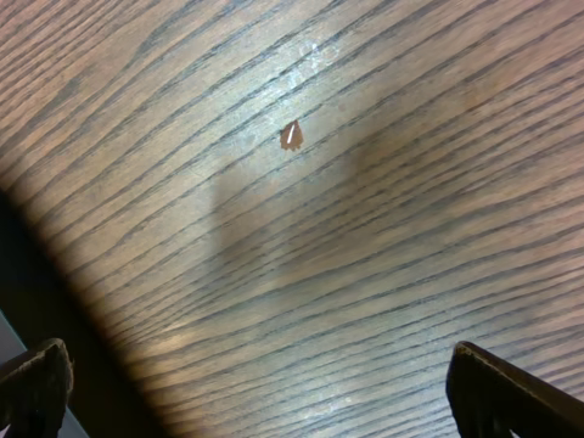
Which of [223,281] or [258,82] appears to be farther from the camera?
[223,281]

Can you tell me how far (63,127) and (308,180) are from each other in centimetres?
11.0

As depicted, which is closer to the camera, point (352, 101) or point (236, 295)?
point (352, 101)

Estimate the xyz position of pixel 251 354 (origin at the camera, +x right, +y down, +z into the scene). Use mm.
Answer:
(-19, 63, 182)

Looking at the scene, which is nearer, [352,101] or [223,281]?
[352,101]

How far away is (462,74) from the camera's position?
14.8 centimetres

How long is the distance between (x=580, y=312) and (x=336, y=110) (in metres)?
0.12

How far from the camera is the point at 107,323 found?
0.18m

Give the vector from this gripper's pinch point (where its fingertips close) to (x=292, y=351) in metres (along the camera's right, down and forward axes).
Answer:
(0.009, 0.025, 0.086)

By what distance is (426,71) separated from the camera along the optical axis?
149 mm

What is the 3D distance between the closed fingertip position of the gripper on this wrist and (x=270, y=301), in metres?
0.08

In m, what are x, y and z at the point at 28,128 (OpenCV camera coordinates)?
(-0.118, -0.041, 0.166)

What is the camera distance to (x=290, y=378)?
0.602 feet

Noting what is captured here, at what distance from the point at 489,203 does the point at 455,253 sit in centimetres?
2.3

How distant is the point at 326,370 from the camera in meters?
0.18

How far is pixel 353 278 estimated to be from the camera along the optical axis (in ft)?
0.56

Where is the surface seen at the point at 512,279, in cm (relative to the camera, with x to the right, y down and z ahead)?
(8.7, 2.4, 16.4)

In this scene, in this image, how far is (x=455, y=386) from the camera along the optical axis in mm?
96

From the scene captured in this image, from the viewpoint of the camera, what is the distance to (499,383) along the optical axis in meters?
0.08

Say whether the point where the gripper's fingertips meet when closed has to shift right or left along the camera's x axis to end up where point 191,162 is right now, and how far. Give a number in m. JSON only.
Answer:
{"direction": "left", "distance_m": 0.034}

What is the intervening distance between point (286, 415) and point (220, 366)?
0.04m

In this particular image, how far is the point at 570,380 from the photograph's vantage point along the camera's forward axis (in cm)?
17.1

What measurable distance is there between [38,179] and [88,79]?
0.172ft

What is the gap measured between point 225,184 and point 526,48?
0.12m

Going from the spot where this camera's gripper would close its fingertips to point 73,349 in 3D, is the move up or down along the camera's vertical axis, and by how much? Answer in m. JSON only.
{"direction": "down", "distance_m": 0.023}
